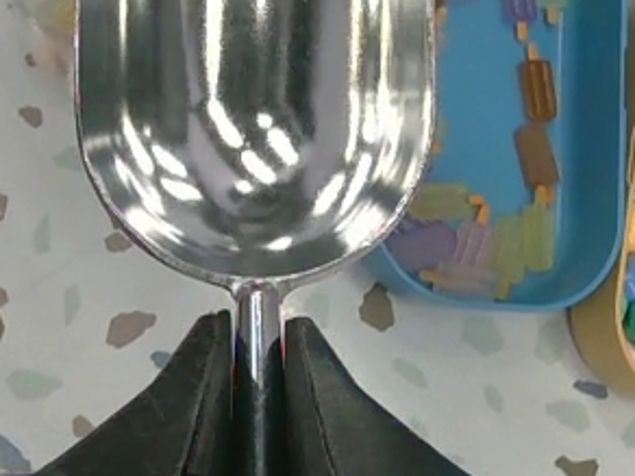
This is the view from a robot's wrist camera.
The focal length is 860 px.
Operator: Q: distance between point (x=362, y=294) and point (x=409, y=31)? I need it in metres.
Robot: ~0.225m
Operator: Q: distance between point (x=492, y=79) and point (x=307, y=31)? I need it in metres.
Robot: ~0.251m
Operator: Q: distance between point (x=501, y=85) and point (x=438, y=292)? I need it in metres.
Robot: ~0.095m
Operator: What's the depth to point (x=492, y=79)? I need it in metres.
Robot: ~0.372m
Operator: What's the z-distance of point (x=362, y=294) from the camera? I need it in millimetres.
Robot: ~356mm
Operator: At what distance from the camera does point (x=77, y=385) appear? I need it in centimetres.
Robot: ~32.7cm
